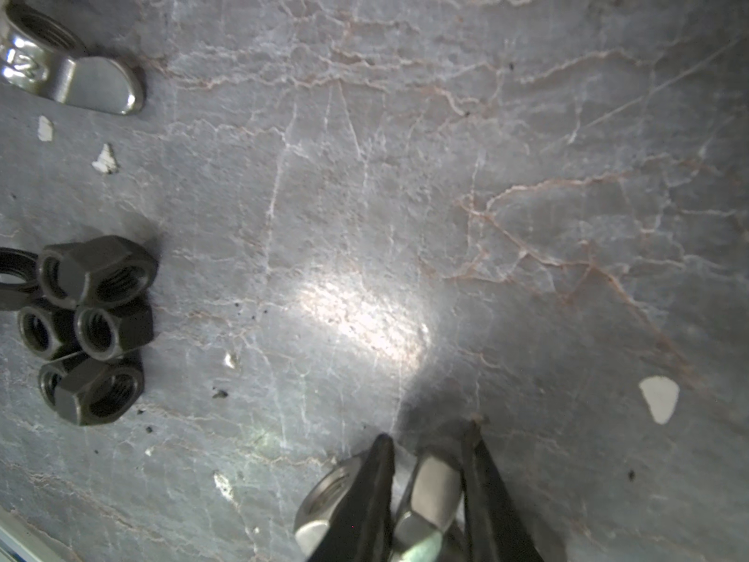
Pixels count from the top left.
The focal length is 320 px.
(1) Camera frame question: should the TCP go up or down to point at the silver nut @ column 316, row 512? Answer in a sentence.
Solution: It has to go down to point at the silver nut @ column 316, row 512.
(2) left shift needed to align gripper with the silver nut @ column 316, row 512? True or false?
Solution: true
